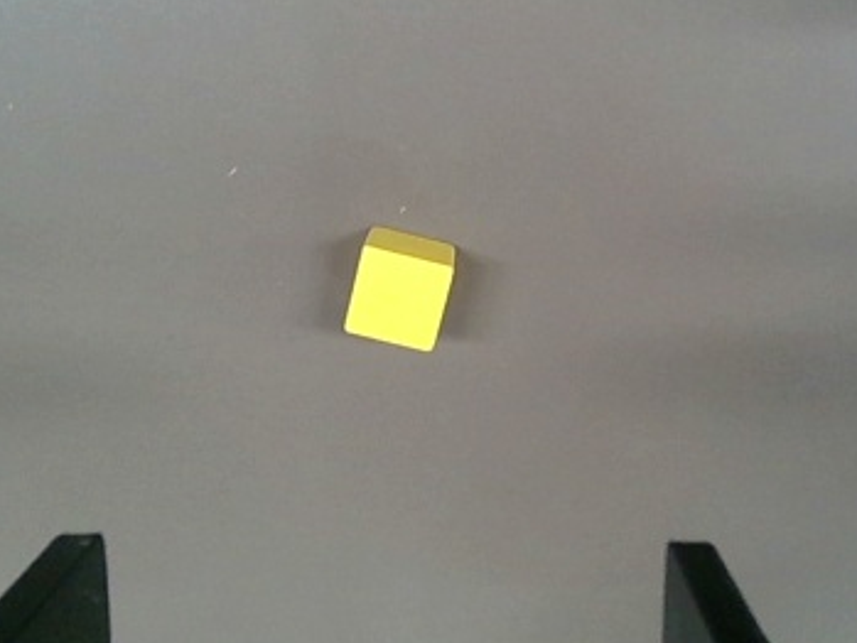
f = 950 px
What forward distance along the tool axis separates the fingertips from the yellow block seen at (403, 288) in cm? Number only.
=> 34.5
